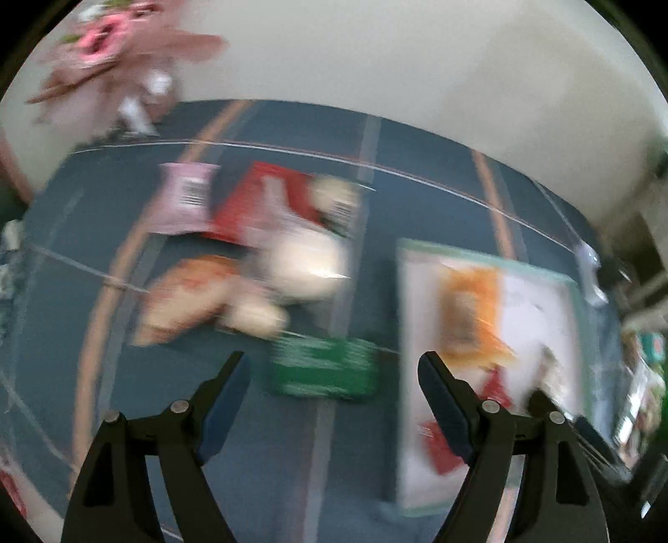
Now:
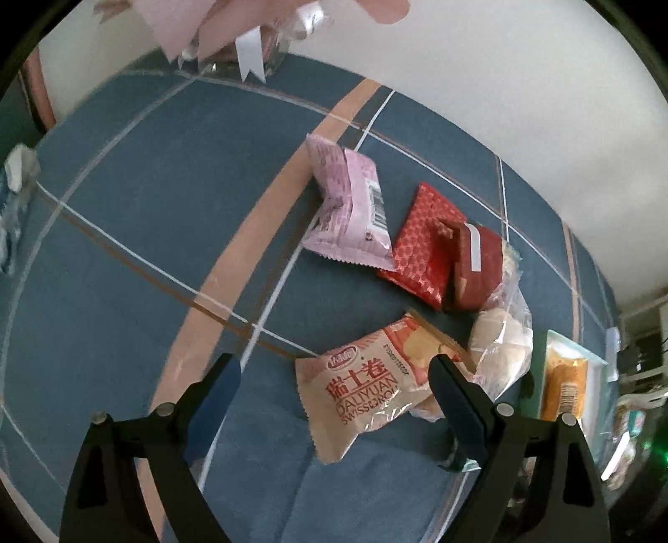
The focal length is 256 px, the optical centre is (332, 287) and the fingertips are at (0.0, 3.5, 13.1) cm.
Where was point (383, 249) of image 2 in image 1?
[196, 217]
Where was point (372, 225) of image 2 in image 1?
[185, 205]
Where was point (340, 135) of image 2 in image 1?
[196, 154]
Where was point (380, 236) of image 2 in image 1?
[193, 210]
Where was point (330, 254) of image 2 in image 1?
[167, 231]
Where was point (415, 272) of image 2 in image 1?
[229, 225]
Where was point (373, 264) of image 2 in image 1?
[192, 229]
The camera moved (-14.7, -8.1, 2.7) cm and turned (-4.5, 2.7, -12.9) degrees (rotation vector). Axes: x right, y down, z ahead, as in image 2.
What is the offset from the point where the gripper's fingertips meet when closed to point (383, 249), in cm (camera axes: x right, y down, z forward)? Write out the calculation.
Match in image 1: (196, 217)
Lens distortion: too large to triangulate
Depth by eye ≈ 16.5 cm
Right of the camera = (x − centre x) × depth ÷ focal length = (383 − 332) × 16.5 ÷ 256 = 3.3 cm
Down from the camera = (y − centre y) × depth ÷ focal length = (249 − 287) × 16.5 ÷ 256 = -2.4 cm
Offset = (right, down, depth) − fingertips = (3.3, -2.4, 16.5) − (0.0, 3.5, 13.1) = (3.3, -5.9, 3.4) cm
Between the fingers? no
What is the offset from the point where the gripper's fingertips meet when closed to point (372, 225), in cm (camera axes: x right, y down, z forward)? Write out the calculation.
Match in image 1: (185, 205)
Lens distortion: too large to triangulate
Depth by eye ≈ 15.5 cm
Right of the camera = (x − centre x) × depth ÷ focal length = (372 − 332) × 15.5 ÷ 256 = 2.4 cm
Down from the camera = (y − centre y) × depth ÷ focal length = (225 − 287) × 15.5 ÷ 256 = -3.8 cm
Offset = (right, down, depth) − fingertips = (2.4, -3.8, 15.5) − (0.0, 3.5, 13.1) = (2.4, -7.3, 2.4) cm
Between the fingers? no
